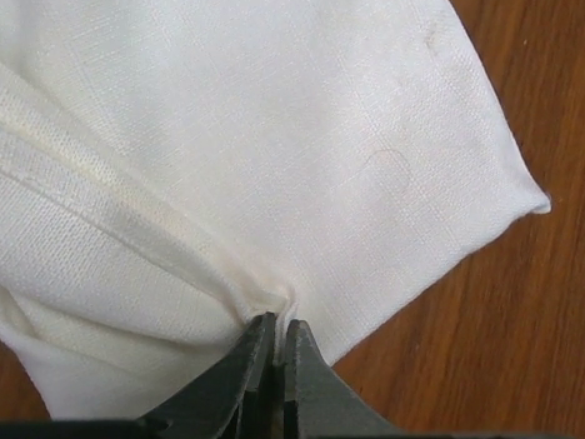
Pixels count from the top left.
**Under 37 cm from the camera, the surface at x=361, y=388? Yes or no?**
yes

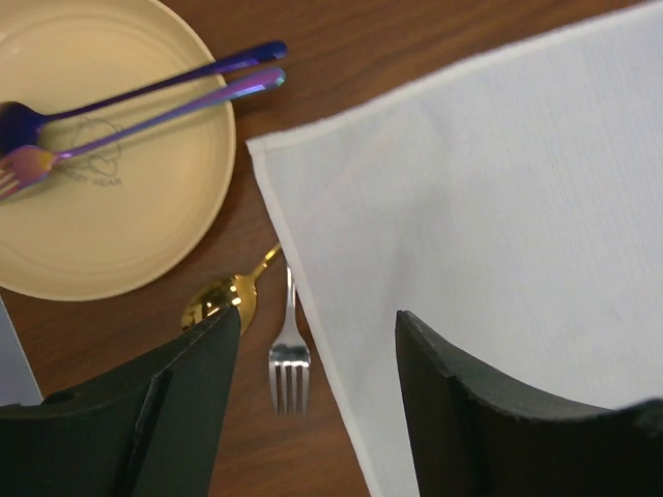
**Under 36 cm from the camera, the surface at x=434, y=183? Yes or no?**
yes

